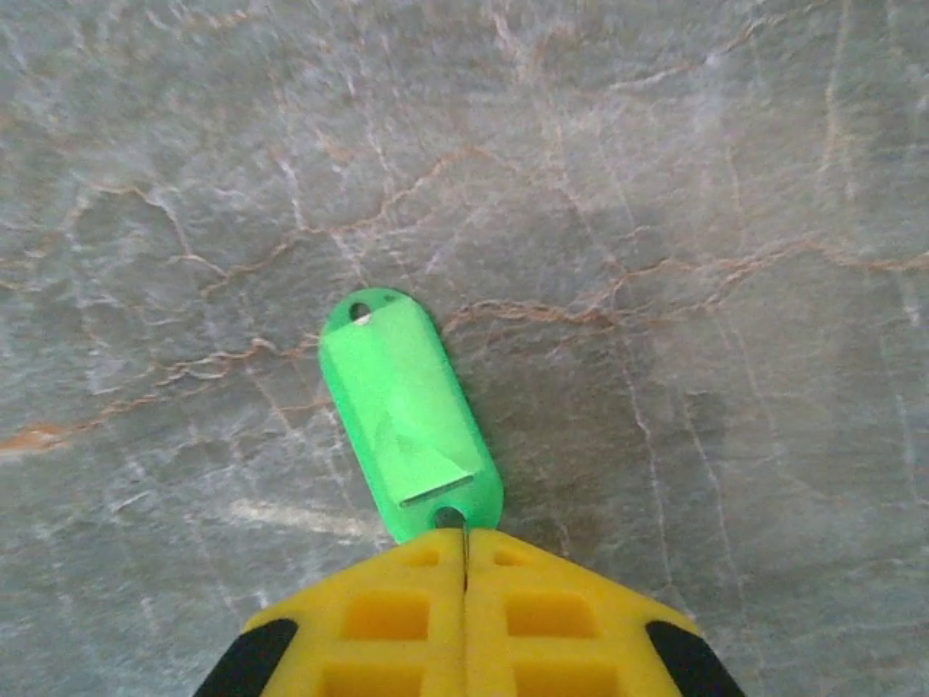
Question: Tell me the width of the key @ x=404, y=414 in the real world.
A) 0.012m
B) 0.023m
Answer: B) 0.023m

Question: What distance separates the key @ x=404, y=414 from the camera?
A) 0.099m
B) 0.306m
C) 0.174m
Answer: A) 0.099m

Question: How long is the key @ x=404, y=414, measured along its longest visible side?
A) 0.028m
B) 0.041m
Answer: B) 0.041m

